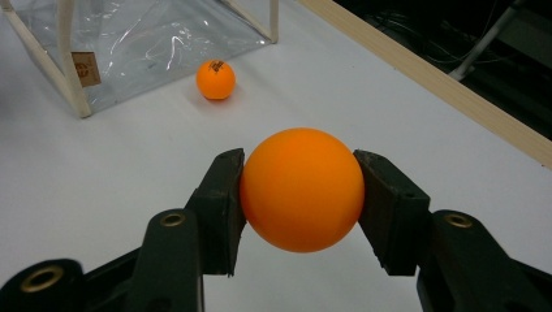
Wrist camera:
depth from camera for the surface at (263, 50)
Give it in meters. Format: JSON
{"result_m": 0.37}
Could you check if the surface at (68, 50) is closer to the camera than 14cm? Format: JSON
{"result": false}
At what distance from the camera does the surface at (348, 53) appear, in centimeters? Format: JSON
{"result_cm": 39}
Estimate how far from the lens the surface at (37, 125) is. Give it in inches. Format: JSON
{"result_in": 10}
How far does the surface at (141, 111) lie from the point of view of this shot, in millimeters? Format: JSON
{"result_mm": 282}
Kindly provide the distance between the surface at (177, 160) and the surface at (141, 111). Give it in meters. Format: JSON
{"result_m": 0.07}
